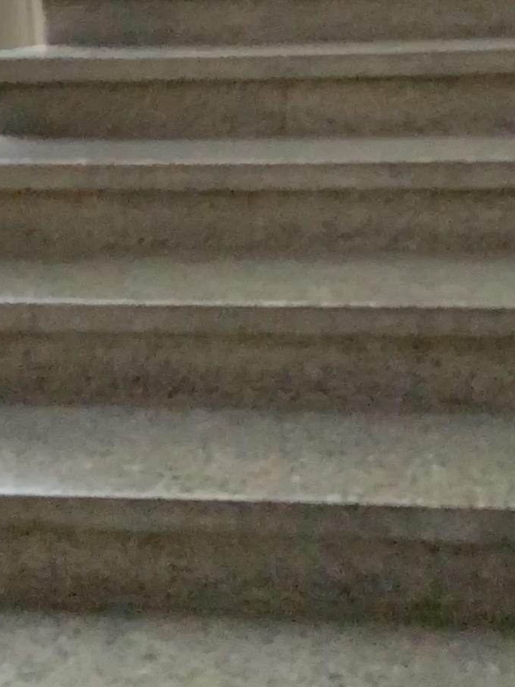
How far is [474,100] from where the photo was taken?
7.10 feet

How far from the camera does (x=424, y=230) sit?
191cm

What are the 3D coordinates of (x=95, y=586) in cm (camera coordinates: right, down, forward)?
(-20, 30, 153)

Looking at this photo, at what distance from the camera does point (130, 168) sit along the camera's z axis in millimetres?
2018

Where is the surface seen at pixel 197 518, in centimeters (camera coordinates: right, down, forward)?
(-7, 21, 147)

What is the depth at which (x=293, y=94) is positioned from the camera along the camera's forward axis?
88.2 inches

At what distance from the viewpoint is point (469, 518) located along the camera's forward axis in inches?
55.2

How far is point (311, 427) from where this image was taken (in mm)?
1620

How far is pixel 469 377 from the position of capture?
1643 millimetres

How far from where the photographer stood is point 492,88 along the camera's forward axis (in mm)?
2174

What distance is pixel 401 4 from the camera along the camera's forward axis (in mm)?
2396

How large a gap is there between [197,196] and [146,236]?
0.11m

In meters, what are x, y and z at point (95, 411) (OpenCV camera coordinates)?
(-0.23, 0.10, 1.73)
